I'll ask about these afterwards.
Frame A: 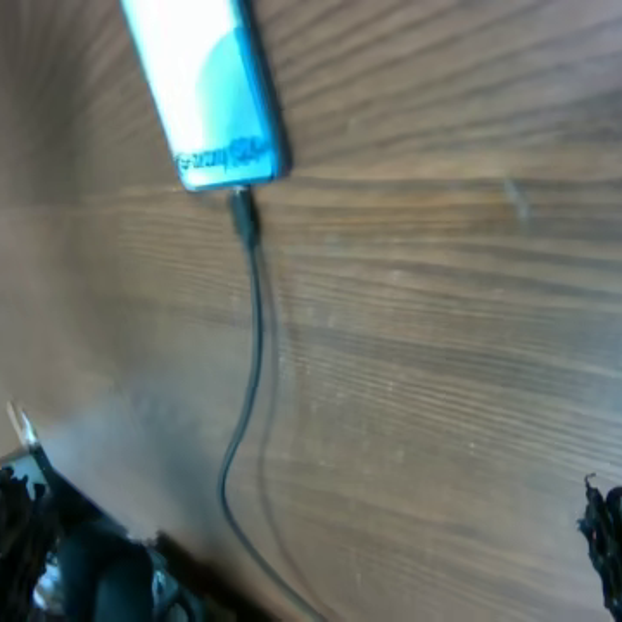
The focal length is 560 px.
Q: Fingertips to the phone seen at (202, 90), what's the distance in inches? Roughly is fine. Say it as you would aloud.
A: eight inches
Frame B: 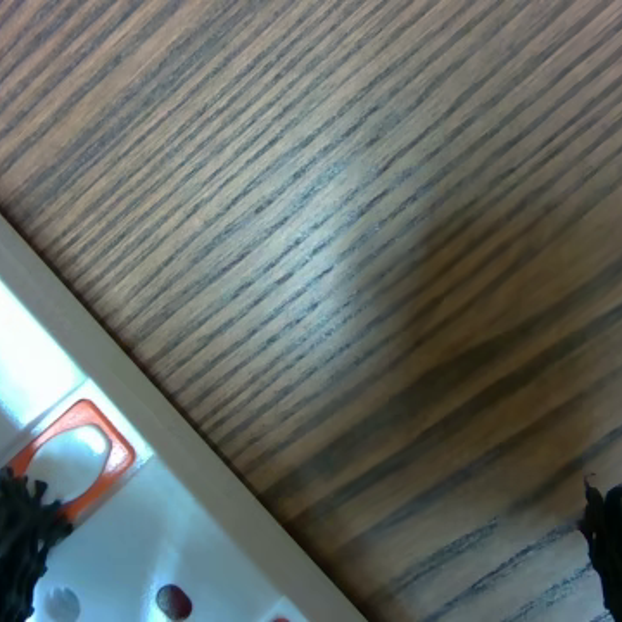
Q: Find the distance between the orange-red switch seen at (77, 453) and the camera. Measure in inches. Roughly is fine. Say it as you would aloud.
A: four inches
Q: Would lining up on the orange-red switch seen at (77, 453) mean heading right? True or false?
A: false
